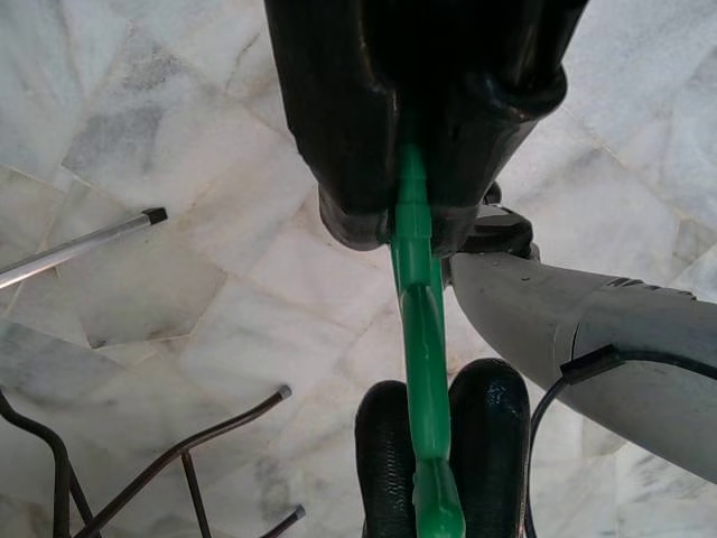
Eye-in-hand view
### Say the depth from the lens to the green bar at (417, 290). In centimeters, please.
7.7 centimetres

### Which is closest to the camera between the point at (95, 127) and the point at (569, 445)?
the point at (95, 127)

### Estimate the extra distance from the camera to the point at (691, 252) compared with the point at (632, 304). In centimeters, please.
59.5 centimetres

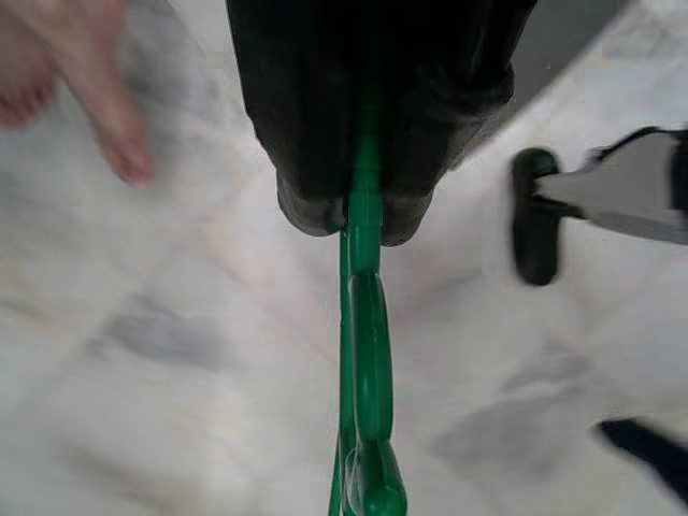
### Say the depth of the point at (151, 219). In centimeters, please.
59.6 centimetres

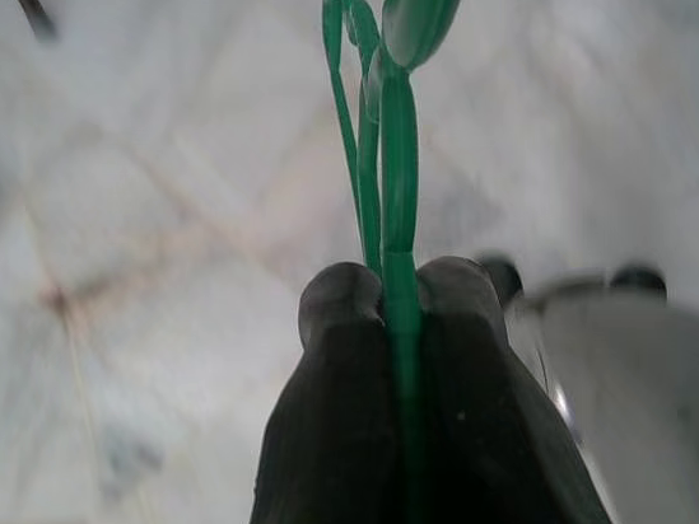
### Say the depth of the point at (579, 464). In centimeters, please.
6.7 centimetres

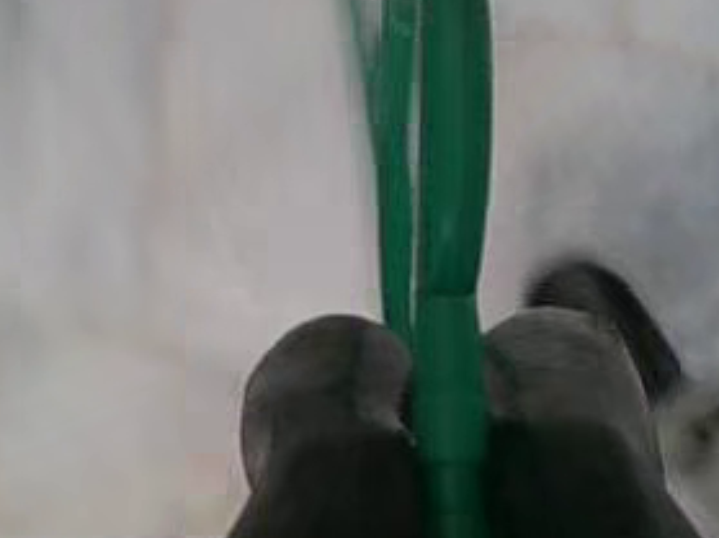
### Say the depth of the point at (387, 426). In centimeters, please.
7.9 centimetres

